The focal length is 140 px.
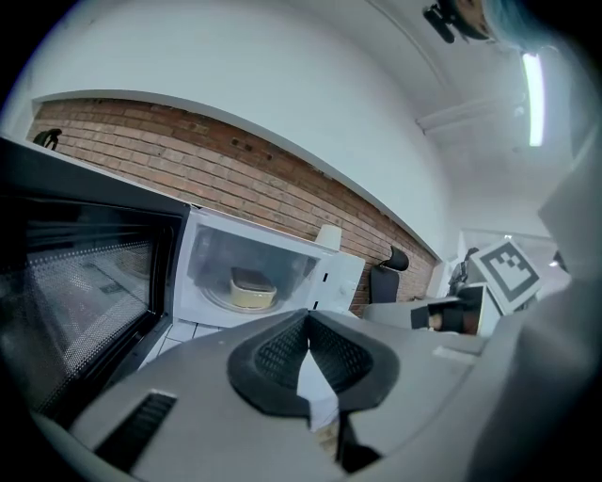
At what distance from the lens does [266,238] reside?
279mm

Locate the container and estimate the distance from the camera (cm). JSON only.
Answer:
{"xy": [251, 288], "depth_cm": 32.3}

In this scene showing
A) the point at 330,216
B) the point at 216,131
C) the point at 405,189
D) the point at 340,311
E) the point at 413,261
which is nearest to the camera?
the point at 340,311

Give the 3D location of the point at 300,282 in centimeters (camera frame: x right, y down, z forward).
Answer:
(-0.6, 12.1, 39.4)

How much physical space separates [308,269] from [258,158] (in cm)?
62.2

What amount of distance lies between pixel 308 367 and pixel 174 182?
855mm

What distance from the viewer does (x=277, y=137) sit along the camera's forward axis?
0.575 metres

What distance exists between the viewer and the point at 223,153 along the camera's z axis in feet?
1.906

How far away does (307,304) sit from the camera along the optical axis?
34.4 centimetres

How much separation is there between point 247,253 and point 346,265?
36.6 cm

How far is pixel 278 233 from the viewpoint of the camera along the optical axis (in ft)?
0.945

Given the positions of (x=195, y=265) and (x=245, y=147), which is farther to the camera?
(x=245, y=147)

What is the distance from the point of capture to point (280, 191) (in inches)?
28.69

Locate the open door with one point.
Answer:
(75,292)

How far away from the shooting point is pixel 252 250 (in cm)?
52.7

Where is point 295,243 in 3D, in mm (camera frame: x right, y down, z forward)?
(-15, 6, 306)

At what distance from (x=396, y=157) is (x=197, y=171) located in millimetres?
1382

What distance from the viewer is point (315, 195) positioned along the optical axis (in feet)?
2.687

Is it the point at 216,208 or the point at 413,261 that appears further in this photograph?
the point at 413,261
